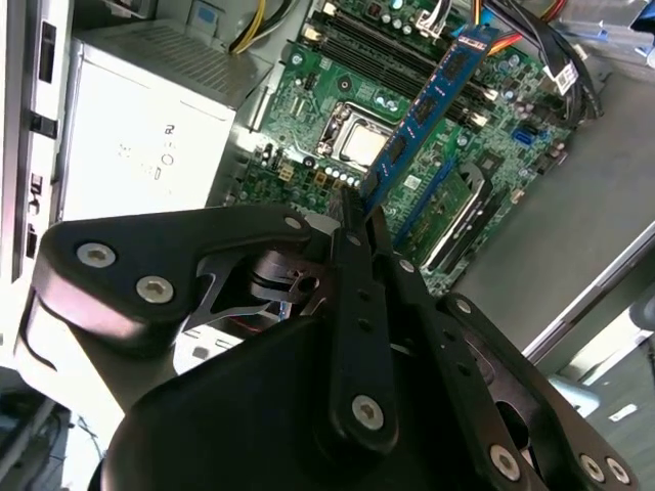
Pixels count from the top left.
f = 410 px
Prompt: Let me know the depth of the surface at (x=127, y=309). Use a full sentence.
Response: The distance from the camera to the surface at (x=127, y=309) is 0.068 m.

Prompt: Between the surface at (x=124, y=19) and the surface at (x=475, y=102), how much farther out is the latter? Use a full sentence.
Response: The front-to-back separation from the surface at (x=124, y=19) back to the surface at (x=475, y=102) is 0.073 m.

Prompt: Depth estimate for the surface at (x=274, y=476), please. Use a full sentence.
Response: Seen from the camera, the surface at (x=274, y=476) lies at a depth of 0.057 m.

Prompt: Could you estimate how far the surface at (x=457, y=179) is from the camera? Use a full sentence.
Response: The estimated depth of the surface at (x=457, y=179) from the camera is 0.330 m.

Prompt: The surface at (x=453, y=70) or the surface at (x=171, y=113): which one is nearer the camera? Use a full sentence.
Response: Comparing how far the surface at (x=453, y=70) and the surface at (x=171, y=113) are from the camera, the nearer is the surface at (x=453, y=70).

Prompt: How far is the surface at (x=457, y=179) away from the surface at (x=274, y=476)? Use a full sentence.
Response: Measured in 3D, the distance from the surface at (x=457, y=179) to the surface at (x=274, y=476) is 0.307 m.

